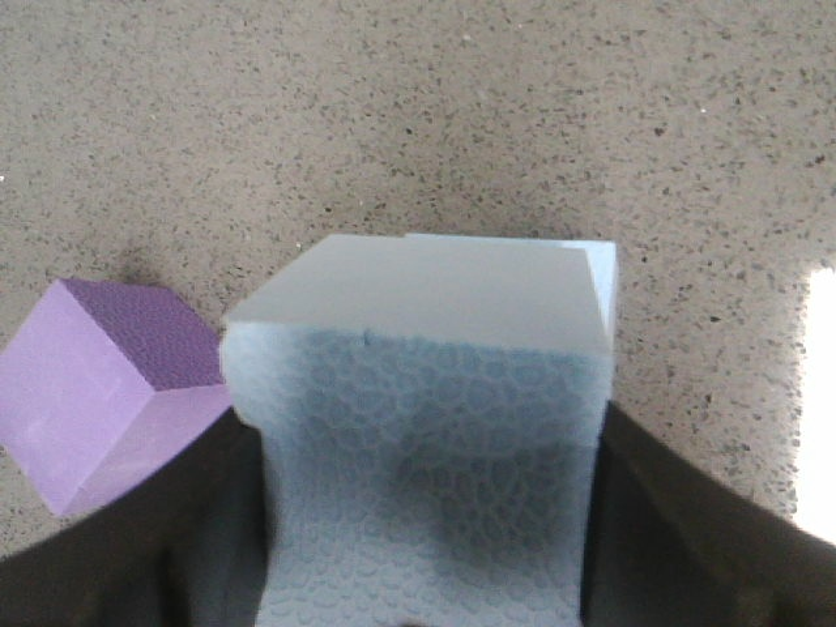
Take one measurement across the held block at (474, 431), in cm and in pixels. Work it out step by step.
True size ≈ 5.0 cm
Endpoints: (259, 431), (601, 431)
Size in the image = 601 − 259 = 342 px
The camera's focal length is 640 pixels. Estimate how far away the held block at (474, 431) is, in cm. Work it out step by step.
Depth = focal length × true size / size in the image = 640 × 5.0 / 342 = 9.4 cm
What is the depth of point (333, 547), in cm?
10.0
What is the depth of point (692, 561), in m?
0.069
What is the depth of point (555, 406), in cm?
8.9
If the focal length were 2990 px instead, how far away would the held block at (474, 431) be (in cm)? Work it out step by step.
Depth = focal length × true size / size in the image = 2990 × 5.0 / 342 = 43.7 cm
